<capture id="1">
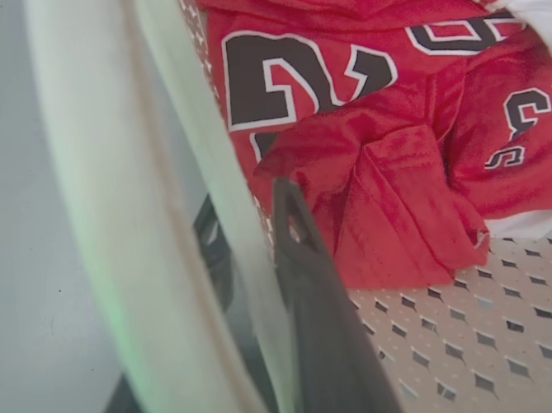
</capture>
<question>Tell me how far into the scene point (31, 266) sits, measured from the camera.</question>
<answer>45.7 cm</answer>
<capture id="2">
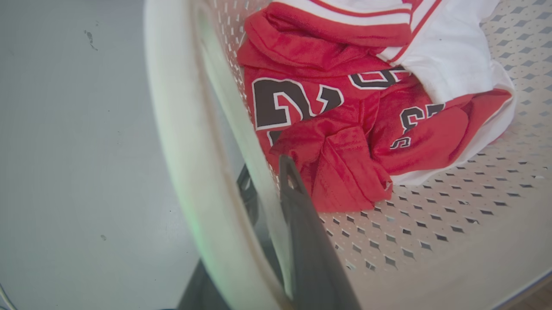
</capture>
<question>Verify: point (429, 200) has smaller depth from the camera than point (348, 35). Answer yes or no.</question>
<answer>no</answer>
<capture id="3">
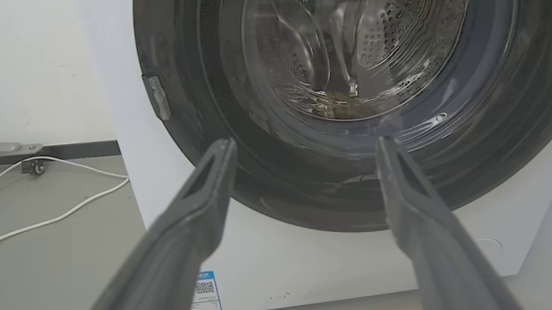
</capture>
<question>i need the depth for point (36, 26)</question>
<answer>93.7 cm</answer>
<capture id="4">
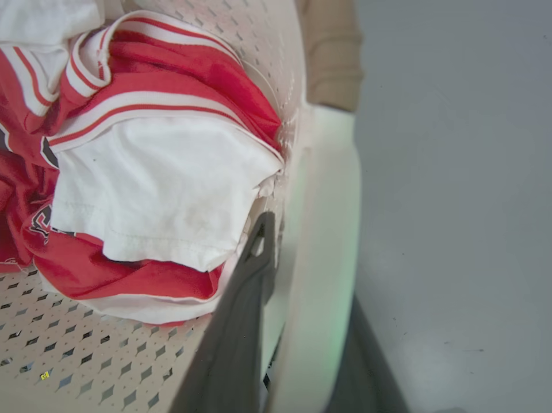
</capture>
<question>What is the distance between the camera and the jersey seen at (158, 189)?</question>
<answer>17.1 cm</answer>
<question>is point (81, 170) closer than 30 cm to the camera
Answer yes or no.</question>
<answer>yes</answer>
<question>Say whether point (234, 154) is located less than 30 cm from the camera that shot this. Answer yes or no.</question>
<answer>yes</answer>
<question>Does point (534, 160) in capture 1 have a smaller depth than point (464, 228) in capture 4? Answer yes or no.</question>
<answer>yes</answer>
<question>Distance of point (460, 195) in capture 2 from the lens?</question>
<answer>20.5 cm</answer>
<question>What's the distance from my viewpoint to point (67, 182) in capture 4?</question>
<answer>17.2 cm</answer>
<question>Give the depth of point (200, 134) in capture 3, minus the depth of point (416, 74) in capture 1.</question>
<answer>20.4 cm</answer>
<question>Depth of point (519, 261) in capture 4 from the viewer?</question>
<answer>28.6 cm</answer>
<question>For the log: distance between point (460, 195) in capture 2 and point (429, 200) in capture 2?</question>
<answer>2.9 cm</answer>
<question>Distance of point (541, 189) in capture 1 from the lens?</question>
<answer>22.3 cm</answer>
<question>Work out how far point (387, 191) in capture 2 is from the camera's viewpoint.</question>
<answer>21.9 cm</answer>
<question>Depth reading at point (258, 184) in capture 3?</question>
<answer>44.2 cm</answer>
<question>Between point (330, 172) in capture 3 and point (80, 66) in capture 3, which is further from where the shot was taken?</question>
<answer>point (80, 66) in capture 3</answer>
